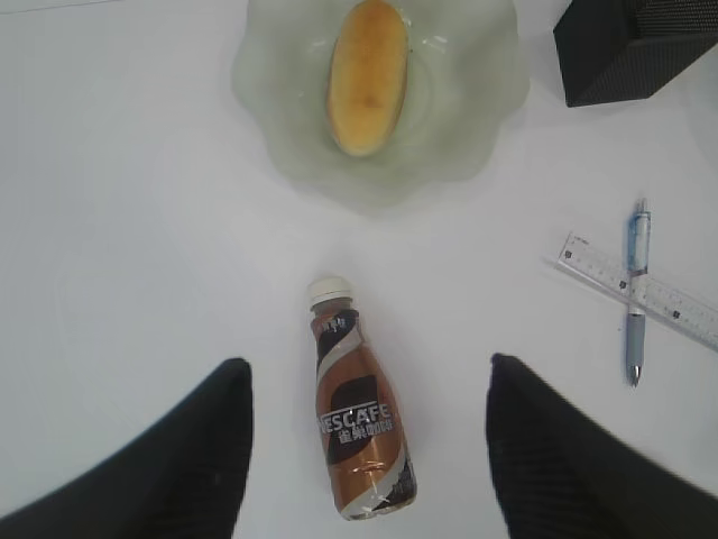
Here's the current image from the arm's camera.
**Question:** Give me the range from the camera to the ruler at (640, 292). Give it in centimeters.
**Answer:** about 43.7cm

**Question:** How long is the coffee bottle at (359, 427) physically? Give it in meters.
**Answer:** about 0.164m

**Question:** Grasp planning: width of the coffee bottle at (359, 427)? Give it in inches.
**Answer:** about 2.2in

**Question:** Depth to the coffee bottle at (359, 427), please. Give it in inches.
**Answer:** about 14.5in

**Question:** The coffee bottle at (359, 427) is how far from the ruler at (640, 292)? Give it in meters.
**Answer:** about 0.246m

